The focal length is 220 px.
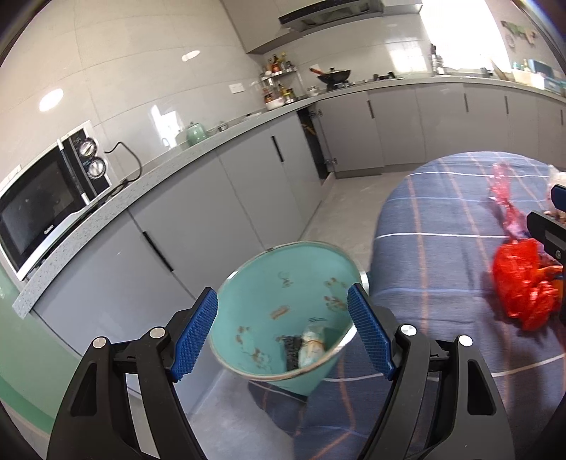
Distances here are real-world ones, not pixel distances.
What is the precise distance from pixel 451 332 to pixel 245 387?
81.5 cm

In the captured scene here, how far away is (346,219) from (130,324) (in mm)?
1322

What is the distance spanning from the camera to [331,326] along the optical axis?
1.359 feet

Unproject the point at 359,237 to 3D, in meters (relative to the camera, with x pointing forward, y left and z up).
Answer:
(1.224, -0.467, -0.033)

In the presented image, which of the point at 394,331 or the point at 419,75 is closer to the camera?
the point at 394,331

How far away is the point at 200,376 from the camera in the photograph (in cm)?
66.8

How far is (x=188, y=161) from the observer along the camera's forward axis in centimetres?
62.8

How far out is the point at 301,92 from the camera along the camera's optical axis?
6.620ft

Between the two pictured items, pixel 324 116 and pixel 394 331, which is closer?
pixel 394 331

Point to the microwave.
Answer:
[39,202]

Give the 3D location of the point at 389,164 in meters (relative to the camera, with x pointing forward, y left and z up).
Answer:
(1.644, -0.933, 0.578)

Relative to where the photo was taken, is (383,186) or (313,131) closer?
(383,186)

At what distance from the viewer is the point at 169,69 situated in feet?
3.440

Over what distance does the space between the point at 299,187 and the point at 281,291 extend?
38.46 inches

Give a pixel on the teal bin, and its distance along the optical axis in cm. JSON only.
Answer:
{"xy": [283, 282], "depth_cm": 39.7}

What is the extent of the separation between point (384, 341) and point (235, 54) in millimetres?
2327

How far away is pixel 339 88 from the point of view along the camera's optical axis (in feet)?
5.148

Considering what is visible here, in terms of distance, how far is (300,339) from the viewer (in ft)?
1.344

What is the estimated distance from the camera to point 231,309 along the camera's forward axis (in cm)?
33.4
